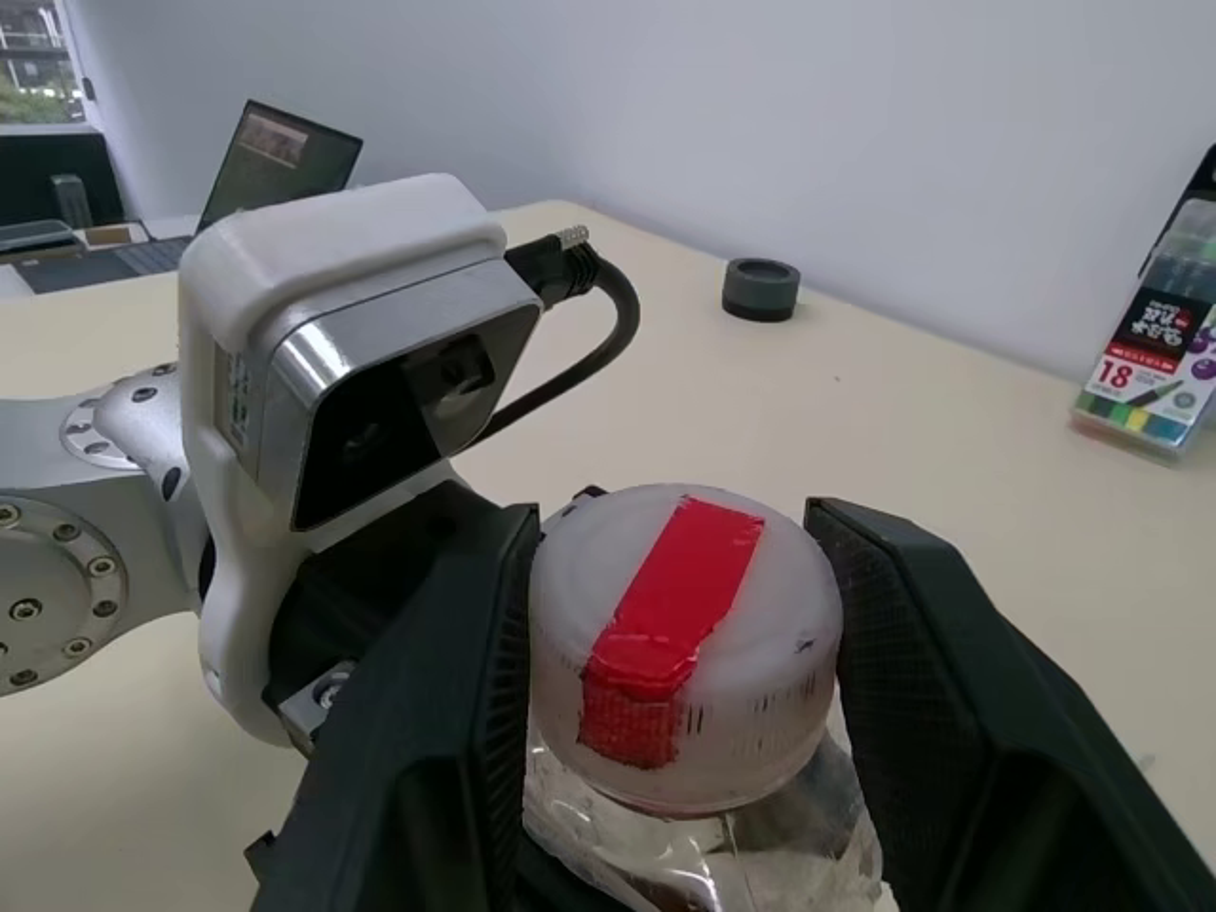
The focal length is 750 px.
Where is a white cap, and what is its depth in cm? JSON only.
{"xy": [715, 741], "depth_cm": 7.9}
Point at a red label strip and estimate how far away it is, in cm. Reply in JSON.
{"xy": [686, 584], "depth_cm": 8.7}
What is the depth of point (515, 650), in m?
0.077
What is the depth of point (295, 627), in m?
0.148
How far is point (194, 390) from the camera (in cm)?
11.6
